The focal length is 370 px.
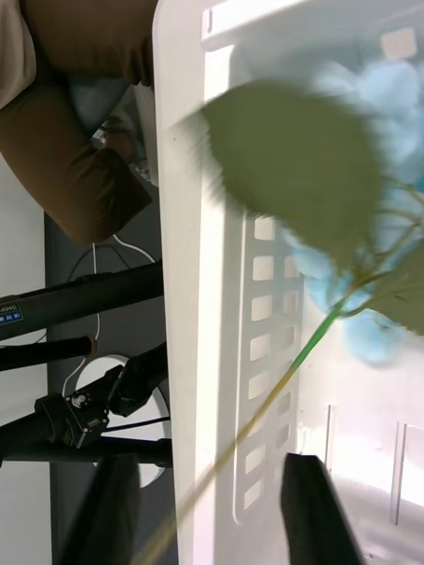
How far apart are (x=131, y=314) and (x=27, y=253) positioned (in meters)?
0.679

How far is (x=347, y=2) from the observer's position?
15.2 cm

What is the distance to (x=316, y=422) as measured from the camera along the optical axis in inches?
11.08

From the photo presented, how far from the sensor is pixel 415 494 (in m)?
0.248

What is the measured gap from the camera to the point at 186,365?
373 millimetres

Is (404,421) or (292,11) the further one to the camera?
(404,421)

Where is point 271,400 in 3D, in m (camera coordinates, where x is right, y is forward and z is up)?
(0.042, 0.255, -0.082)

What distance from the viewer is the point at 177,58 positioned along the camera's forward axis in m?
0.349

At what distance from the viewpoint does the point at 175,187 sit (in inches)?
14.26

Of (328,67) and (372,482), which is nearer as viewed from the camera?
(328,67)

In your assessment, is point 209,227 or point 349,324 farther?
point 349,324

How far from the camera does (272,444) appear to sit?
0.261 m

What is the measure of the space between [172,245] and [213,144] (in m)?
0.183

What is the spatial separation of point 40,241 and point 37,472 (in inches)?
45.49

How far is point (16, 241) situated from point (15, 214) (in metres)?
0.124

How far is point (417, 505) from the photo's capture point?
247mm

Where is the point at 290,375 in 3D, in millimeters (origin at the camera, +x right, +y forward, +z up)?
(59, 273, -70)

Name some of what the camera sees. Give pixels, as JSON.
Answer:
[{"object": "fluffy pale-blue hydrangea", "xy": [383, 293]}]
